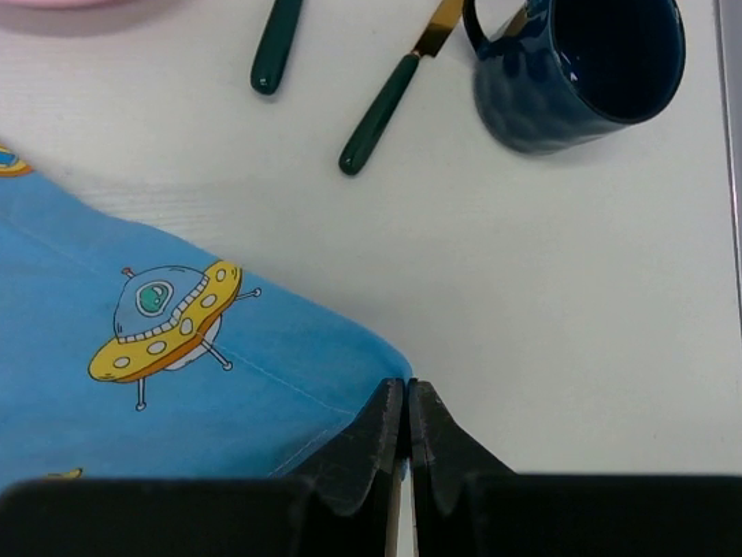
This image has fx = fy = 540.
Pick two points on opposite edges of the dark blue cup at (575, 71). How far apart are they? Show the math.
Actual size ~ 11.2 cm
Opposite edges: (475, 71), (682, 71)
Apparent size = 682 - 475 = 207 px
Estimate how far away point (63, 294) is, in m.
0.25
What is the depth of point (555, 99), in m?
0.27
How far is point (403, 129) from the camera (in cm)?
31.5
